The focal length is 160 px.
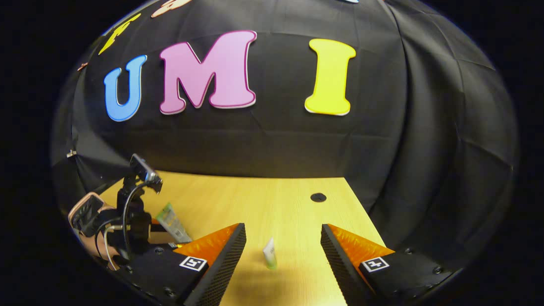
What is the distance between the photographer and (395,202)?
1.810 ft

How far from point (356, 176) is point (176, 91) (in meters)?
0.818

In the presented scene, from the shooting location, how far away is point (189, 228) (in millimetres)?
354

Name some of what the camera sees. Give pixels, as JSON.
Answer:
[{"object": "green-capped tube", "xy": [270, 254]}, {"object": "suitcase", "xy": [86, 207]}]

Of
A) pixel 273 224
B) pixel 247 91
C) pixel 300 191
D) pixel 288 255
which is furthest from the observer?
pixel 300 191

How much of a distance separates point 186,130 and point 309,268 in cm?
61.5

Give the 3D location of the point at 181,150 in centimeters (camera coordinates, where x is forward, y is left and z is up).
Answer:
(58.1, 37.6, 1.5)

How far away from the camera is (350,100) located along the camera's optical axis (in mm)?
477

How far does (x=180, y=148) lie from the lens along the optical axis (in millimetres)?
577

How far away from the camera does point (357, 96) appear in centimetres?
47.0

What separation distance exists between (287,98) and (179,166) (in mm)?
561

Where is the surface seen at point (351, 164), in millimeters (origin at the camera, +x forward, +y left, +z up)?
(592, -325, -51)

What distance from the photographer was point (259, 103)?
0.485 metres

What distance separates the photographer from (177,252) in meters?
0.076

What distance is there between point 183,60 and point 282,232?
0.689 metres

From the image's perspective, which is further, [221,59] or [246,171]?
[246,171]

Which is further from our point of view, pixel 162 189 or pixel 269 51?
pixel 162 189

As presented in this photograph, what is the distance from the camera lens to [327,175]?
0.620 metres
